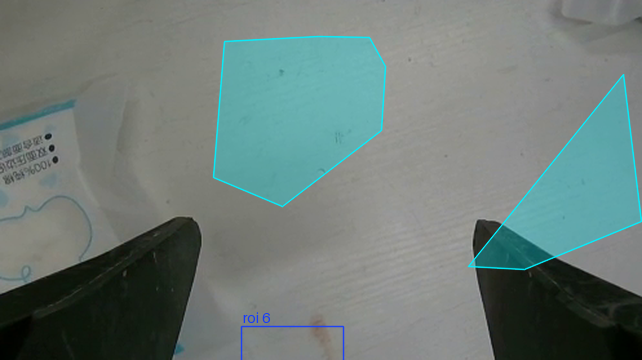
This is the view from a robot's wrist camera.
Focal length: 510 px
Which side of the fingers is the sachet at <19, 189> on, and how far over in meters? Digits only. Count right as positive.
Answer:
-0.133
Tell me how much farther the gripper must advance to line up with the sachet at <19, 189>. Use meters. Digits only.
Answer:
0.044
